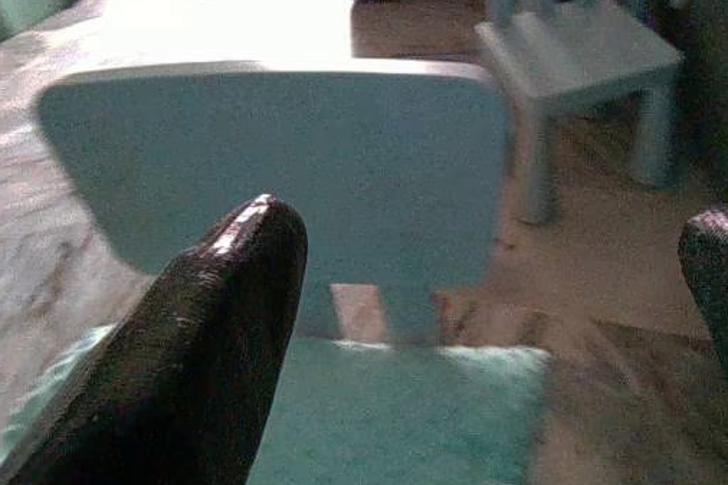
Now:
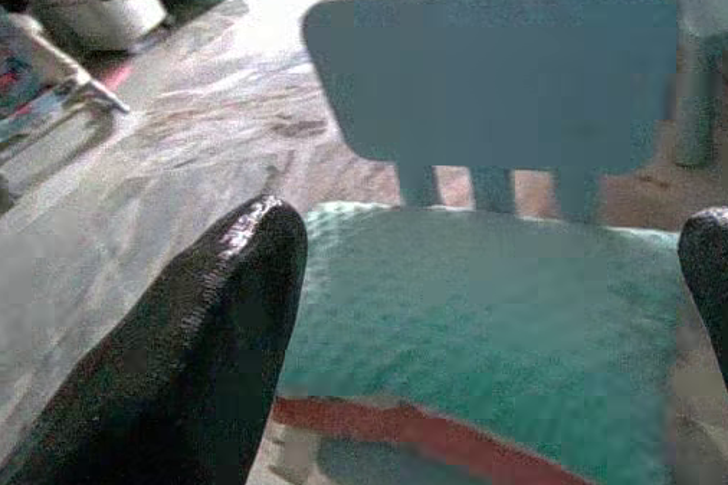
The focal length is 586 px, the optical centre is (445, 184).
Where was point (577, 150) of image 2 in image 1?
[404, 261]
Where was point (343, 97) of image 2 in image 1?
[105, 201]
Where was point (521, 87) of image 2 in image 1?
[331, 191]
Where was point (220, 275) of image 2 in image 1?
on the gripper
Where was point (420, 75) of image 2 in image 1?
[204, 177]
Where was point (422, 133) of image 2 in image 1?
hidden
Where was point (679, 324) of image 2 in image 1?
[528, 482]
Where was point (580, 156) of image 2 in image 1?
[408, 267]
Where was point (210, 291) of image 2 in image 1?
on the gripper
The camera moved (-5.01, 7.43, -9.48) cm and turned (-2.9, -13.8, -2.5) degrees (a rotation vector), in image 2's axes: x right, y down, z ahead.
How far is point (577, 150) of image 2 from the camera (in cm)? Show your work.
Same point in image 1: (404, 261)
Lens distortion: small
Corrected for the turn = (404, 261) rotated by (2.9, 13.8, 2.5) degrees = (543, 233)
Parallax in y = 233 - 150 = 83 px
Pixels from centre = 233 - 184 = 49 px
Depth = (focal length × move down - pixels from centre × move ahead) / parallax = (586 × 7.43 - 49 × (-9.48)) / 83 = (4353.98 - (-464.52)) / 83 = 4818.5 / 83 = 58.1 cm
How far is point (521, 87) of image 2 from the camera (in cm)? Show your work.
Same point in image 1: (331, 191)
Lens distortion: small
Corrected for the turn = (331, 191) rotated by (2.9, 13.8, 2.5) degrees = (474, 159)
Parallax in y = 159 - 87 = 72 px
Pixels from centre = 159 - 184 = -25 px
Depth = (focal length × move down - pixels from centre × move ahead) / parallax = (586 × 7.43 - (-25) × (-9.48)) / 72 = (4353.98 - 237) / 72 = 4116.98 / 72 = 57.2 cm
